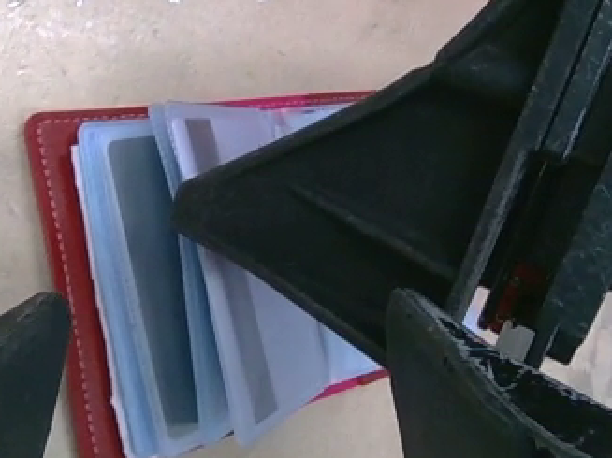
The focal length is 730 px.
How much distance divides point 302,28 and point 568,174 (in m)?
0.14

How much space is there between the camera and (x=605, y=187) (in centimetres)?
14.1

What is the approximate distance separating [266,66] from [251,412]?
0.381ft

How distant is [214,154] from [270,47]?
0.187 ft

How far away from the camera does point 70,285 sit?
19.9 centimetres

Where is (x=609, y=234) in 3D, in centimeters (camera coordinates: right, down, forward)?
(5.7, 0.1, 14.1)

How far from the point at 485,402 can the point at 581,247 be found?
63 millimetres

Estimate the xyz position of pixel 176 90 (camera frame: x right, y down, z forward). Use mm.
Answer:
(-41, -44, 228)

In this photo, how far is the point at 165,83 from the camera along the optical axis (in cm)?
22.6

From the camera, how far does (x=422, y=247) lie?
0.519ft

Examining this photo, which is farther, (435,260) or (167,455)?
(167,455)

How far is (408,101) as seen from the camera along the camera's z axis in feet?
0.50

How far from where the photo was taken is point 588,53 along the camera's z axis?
0.13 metres

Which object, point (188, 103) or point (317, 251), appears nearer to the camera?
point (317, 251)

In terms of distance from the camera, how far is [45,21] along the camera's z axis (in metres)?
0.20

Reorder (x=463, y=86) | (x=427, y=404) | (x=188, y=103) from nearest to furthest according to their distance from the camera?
(x=427, y=404) < (x=463, y=86) < (x=188, y=103)

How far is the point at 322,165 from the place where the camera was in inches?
6.59

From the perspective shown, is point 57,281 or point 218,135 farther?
point 218,135

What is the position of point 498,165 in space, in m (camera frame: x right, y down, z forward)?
(0.039, -0.013, 0.148)

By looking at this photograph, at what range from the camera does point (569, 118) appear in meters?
0.13

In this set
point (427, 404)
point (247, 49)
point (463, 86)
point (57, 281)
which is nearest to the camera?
point (427, 404)

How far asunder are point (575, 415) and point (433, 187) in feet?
0.25

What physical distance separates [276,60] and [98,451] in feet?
0.46
